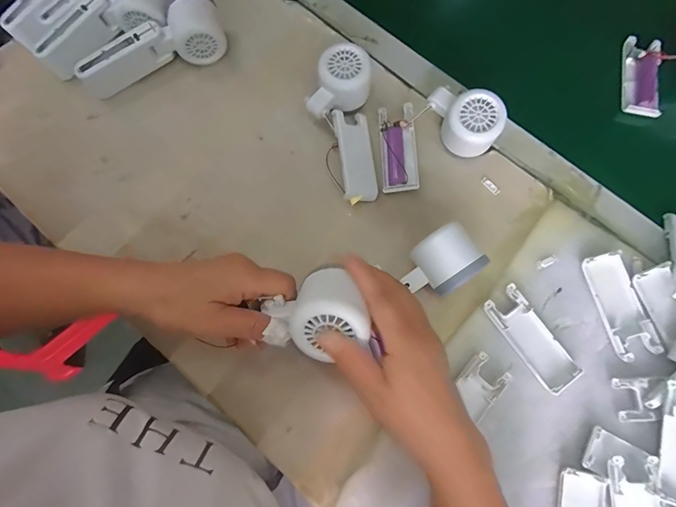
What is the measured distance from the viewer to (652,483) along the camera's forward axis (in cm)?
33.0

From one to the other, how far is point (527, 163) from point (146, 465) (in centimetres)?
45.0

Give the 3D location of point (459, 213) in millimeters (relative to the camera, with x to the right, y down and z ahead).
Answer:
(135, -44, 416)

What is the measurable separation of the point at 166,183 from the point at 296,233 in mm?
157

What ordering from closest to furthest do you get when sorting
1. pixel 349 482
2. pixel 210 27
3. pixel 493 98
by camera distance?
pixel 349 482 < pixel 493 98 < pixel 210 27

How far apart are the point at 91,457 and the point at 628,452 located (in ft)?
1.406

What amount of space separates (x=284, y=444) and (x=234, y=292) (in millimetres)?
177

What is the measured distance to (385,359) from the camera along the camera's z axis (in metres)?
0.249

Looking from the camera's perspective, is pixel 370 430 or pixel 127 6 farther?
pixel 127 6

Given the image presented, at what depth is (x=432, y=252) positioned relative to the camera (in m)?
0.344

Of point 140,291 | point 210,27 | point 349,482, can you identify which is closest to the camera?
point 140,291

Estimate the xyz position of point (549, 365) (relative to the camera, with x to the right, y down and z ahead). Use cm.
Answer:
(20.4, 10.8, 36.2)

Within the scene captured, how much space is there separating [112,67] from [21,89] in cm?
12.9

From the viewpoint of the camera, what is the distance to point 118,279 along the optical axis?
0.269 meters

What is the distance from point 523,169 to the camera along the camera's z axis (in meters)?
0.423

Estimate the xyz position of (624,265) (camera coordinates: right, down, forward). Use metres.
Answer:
(0.289, 0.012, 0.379)

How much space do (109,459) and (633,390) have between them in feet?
1.425

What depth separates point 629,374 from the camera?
1.181 ft

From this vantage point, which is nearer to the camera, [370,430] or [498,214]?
[370,430]

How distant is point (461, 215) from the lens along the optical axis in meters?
0.415

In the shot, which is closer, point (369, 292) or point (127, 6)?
point (369, 292)

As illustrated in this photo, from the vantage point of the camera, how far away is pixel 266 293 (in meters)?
0.285

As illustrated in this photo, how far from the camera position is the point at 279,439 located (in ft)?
1.175
